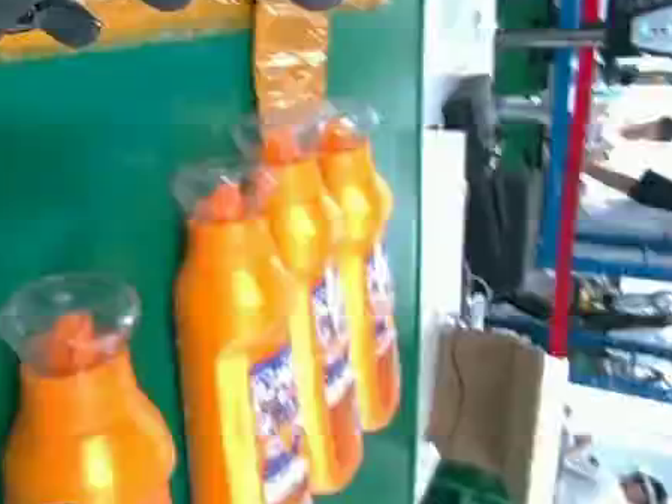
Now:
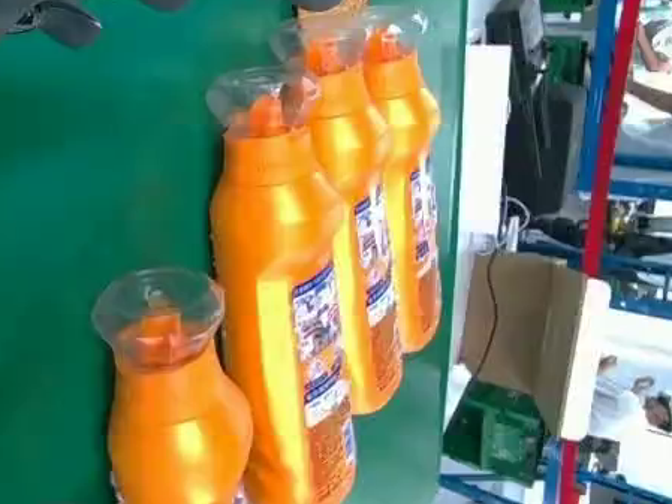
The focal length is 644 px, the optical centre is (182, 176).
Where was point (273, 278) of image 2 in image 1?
[231, 357]
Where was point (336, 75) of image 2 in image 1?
[292, 165]
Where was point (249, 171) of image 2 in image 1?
[210, 254]
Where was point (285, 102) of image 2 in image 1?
[244, 190]
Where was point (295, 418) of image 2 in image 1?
[254, 495]
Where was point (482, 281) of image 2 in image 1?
[448, 359]
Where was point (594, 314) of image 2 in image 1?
[554, 392]
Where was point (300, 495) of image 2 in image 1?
out of view
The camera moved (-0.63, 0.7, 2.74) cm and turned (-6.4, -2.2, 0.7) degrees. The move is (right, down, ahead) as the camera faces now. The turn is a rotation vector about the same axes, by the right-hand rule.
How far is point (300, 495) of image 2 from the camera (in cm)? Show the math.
Same point in image 1: out of view, so can't triangulate
Depth by eye ≈ 41.9 cm
